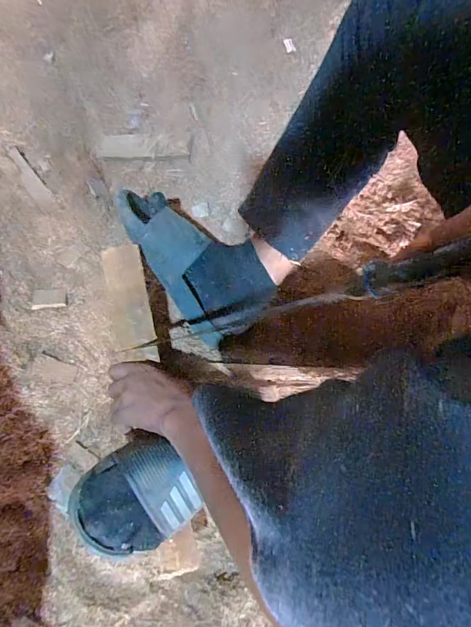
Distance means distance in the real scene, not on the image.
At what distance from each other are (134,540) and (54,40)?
870mm

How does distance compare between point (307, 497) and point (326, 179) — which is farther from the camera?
point (326, 179)

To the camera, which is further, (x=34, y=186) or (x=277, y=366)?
(x=34, y=186)

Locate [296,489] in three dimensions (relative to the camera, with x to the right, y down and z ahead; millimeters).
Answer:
(29, 84, 191)

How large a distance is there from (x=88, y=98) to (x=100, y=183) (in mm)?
172

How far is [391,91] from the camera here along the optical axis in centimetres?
45.0

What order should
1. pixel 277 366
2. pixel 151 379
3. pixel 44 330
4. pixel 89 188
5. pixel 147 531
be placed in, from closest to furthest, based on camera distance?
pixel 147 531, pixel 151 379, pixel 277 366, pixel 44 330, pixel 89 188

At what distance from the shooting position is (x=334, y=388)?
267mm

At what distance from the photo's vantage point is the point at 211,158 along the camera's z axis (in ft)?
2.326

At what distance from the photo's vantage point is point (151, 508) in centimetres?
40.2

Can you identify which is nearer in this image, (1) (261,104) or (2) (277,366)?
(2) (277,366)

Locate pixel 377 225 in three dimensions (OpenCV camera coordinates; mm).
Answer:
(233, -144, 658)

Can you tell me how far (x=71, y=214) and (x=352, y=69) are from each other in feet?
1.614

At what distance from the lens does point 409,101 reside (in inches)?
17.66

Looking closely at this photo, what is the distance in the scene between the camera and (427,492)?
19.1 centimetres

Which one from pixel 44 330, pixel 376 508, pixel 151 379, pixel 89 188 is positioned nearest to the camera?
pixel 376 508

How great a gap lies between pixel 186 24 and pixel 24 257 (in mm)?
542

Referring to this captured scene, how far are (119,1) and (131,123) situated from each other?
26.0 centimetres

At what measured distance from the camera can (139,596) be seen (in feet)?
1.779

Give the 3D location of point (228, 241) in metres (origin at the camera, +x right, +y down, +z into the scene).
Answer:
(-0.011, -0.117, 0.654)

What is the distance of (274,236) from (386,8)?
0.873 ft

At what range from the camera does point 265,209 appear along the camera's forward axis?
53.4 cm

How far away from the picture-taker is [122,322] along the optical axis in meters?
0.520
